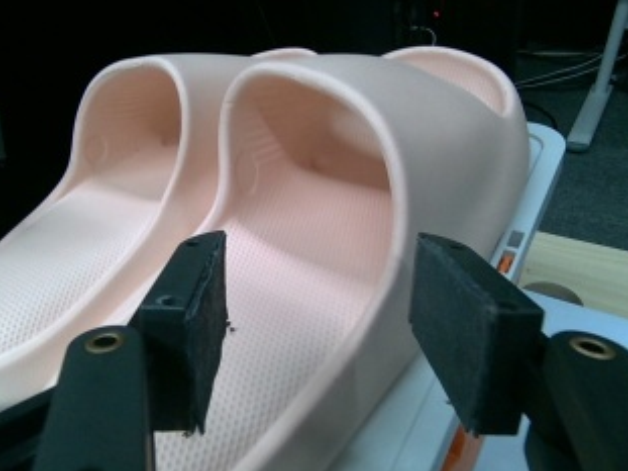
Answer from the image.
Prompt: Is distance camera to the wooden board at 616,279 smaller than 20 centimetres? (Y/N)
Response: N

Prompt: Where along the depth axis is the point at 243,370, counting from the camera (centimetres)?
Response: 12.7 centimetres

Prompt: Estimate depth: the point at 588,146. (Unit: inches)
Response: 58.9 inches

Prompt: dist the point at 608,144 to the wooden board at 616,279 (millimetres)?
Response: 1380 millimetres

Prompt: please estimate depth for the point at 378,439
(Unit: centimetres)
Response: 13.5 centimetres

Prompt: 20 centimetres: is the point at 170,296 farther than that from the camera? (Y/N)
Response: N

